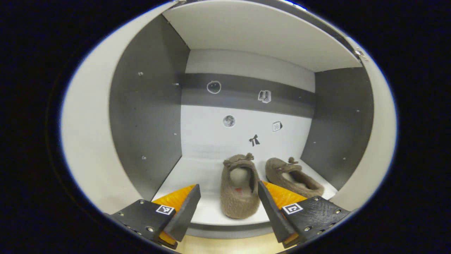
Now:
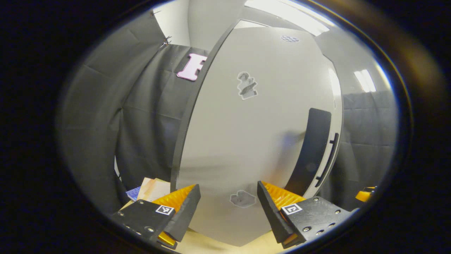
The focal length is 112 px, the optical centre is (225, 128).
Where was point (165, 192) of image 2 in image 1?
[166, 192]
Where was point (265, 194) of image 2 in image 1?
on the gripper
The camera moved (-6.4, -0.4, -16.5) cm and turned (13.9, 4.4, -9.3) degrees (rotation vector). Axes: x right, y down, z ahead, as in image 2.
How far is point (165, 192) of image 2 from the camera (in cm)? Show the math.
Same point in image 1: (166, 192)
Lens distortion: too large to triangulate
Depth ≈ 49.4 cm
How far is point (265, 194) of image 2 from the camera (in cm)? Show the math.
Same point in image 1: it moves with the camera, so can't triangulate
Depth ≈ 10.4 cm
